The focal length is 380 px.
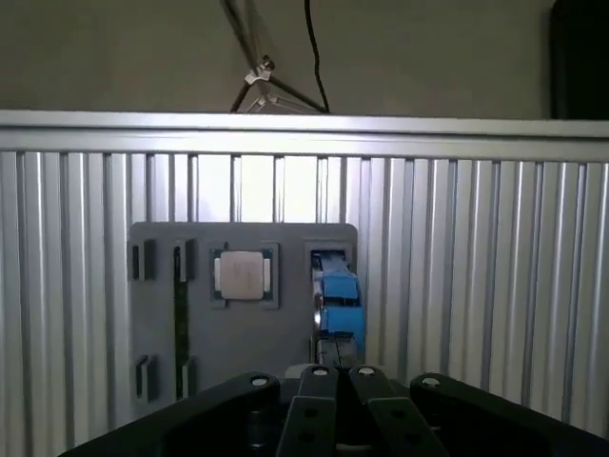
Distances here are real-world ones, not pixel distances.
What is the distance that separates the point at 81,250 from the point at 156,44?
96.5 cm

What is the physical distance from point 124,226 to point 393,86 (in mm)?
952

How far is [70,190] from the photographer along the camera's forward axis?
1.134 ft

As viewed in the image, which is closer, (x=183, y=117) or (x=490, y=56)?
(x=183, y=117)

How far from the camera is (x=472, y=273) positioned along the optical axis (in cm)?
35.0

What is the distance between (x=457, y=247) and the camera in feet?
1.137

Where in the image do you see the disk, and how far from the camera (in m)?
(339, 304), 0.196 m

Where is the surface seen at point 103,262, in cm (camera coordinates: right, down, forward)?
(-18.6, 2.6, 34.8)

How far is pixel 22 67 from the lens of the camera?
1.108 metres

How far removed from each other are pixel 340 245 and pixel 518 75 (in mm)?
1066

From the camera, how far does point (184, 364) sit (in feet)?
1.082

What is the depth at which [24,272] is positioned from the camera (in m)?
0.351

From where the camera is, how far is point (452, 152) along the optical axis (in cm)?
34.2

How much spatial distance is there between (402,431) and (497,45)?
4.202 ft

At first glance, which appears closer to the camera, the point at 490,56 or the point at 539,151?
the point at 539,151

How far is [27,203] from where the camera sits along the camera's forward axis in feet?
1.140

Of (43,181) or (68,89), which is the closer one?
(43,181)

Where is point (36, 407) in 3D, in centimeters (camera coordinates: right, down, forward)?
(-25.4, 16.5, 35.5)
